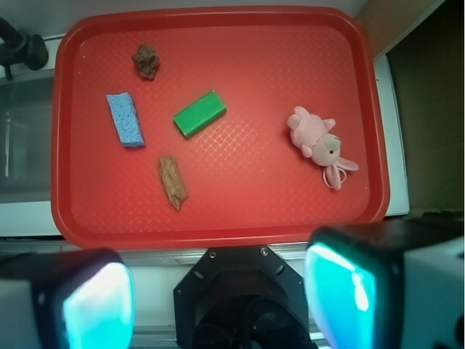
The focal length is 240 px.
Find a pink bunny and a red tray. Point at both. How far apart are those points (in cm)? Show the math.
Pink bunny: pixel (317, 138), depth ~ 28.0 cm
Red tray: pixel (218, 236), depth ~ 28.3 cm
Offset across the image ~ 16.5 cm
Depth offset = 28.3 - 28.0 = 0.3 cm
Straight-line distance = sqrt(offset across the image**2 + depth offset**2) = sqrt(16.5**2 + 0.3**2) = 16.5 cm
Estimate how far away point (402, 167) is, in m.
0.316
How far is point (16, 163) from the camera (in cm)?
31.1
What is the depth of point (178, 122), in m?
0.295
